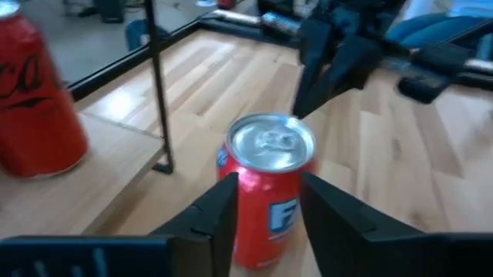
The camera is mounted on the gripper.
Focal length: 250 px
- The gripper tips — how far from the red Coca-Cola can located at (35, 100)?
- approx 17.4 cm
